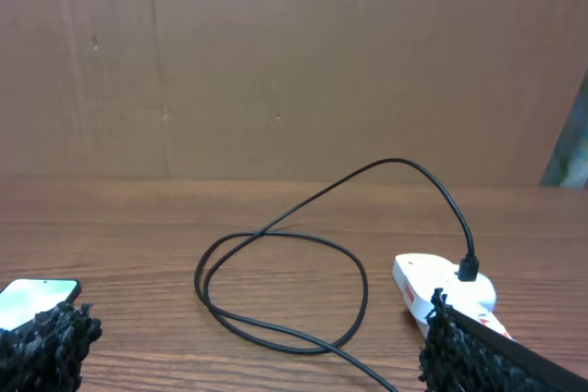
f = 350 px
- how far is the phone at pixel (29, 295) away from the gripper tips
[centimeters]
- The phone at pixel (29, 295) is 35.6cm away.
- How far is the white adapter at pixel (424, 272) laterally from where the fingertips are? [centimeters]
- 14.6cm to the right, approximately.
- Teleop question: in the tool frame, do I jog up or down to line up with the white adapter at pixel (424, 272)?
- You'd move down.
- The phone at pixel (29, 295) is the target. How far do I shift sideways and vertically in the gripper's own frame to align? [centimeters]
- You'd move 23.5cm to the left and 17.0cm down.
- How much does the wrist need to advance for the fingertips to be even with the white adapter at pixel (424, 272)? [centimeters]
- Roughly 18.8cm.
